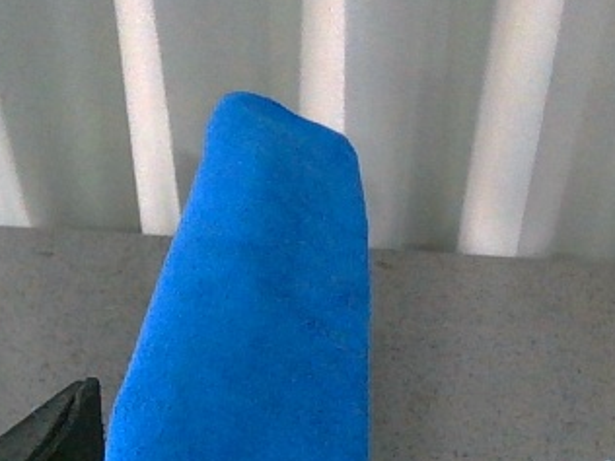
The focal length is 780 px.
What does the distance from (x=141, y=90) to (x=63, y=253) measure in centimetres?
15.7

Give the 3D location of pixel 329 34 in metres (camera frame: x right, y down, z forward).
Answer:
(0.017, -0.147, 0.586)

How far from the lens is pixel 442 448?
47.4cm

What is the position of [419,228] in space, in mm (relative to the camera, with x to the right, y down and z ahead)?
(102, -2, 701)

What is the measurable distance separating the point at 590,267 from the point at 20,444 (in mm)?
646

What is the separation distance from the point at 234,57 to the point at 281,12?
0.175 feet

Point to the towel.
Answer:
(248, 356)

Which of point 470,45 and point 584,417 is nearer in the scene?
point 584,417

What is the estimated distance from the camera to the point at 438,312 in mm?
604

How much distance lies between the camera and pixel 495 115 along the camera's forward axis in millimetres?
616

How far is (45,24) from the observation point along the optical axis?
2.076 feet

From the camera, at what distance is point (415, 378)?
533mm

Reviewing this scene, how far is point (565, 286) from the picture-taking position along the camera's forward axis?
25.11 inches

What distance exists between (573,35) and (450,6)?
0.310ft

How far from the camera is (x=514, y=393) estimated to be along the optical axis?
0.520 m

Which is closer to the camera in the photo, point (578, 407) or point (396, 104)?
point (578, 407)

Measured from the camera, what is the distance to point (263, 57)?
632 mm

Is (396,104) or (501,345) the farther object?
(396,104)
